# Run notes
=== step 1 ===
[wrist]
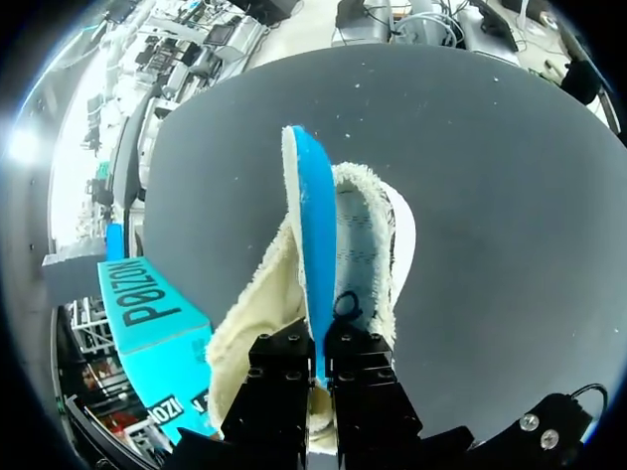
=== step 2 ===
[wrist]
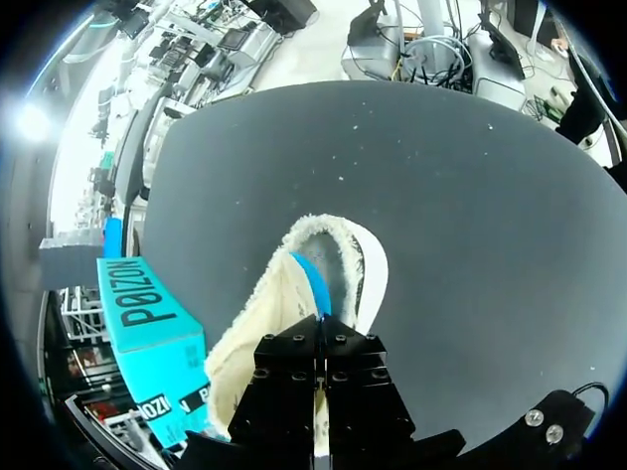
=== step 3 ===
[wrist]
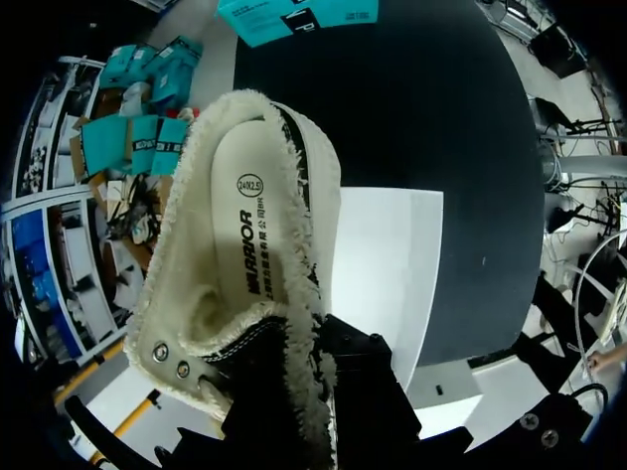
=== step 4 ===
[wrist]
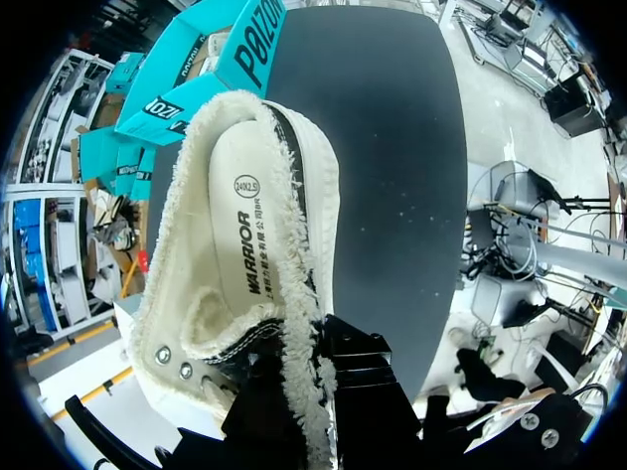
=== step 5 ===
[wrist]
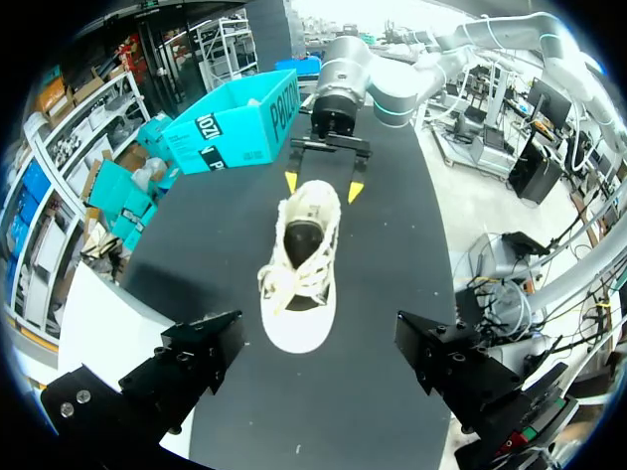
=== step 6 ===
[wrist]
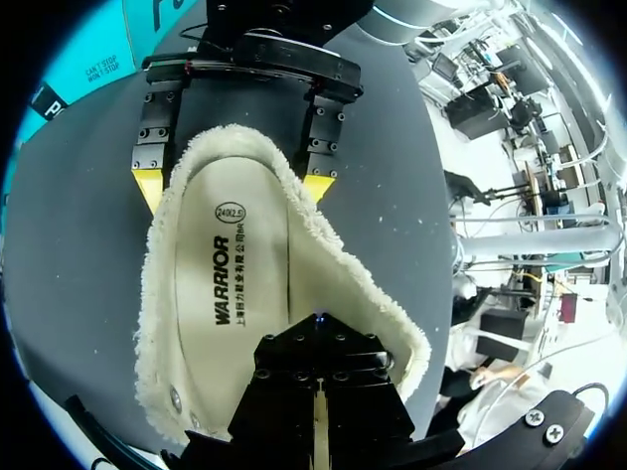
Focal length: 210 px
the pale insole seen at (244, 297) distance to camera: 11 centimetres
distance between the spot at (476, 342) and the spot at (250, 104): 227 centimetres
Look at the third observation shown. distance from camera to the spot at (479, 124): 26 centimetres
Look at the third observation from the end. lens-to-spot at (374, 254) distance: 31 centimetres
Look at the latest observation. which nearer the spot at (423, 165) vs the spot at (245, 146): the spot at (245, 146)
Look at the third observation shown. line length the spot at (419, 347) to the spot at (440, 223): 16 centimetres
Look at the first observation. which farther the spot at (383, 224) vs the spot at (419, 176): the spot at (419, 176)
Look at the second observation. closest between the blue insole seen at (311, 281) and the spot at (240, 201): the blue insole seen at (311, 281)
